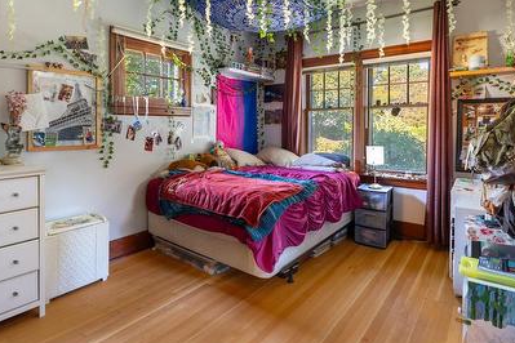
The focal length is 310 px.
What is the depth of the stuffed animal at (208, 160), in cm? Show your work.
Edge pixels: (195, 160), (216, 160)
Physical size ~ 24.9 cm
Apparent size = 216 - 195 = 21 px
Depth = focal length * physical size / apparent size = 310 * 24.9 / 21 = 367.6 cm
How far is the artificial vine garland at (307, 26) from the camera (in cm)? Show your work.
Edge pixels: (306, 5), (306, 41)
Physical size ~ 34.5 cm
Apparent size = 41 - 5 = 36 px
Depth = focal length * physical size / apparent size = 310 * 34.5 / 36 = 297.1 cm
